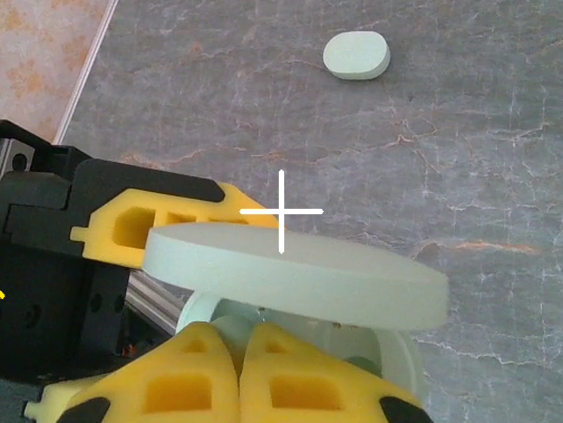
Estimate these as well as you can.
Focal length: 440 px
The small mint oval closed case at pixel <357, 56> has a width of 6.2 cm.
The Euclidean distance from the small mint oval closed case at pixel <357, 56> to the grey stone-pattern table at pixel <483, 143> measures 13.0 cm.
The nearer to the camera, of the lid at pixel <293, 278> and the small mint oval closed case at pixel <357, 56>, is the lid.
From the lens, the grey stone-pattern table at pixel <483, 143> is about 35.3 cm away.
